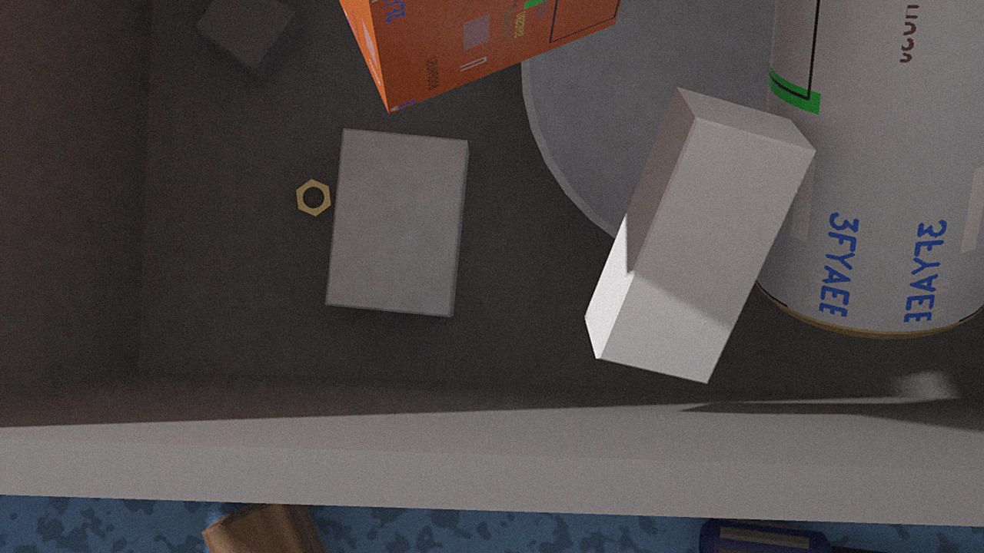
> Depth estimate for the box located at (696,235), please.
It's roughly 0.334 meters from the lens.
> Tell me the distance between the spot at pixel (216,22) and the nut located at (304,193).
approx 0.073 meters
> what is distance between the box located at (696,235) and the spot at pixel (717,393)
Looks like 0.134 meters.
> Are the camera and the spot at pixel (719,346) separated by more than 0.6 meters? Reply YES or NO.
NO
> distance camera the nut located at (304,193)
Approximately 0.465 meters.
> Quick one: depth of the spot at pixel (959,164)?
Roughly 0.330 meters.
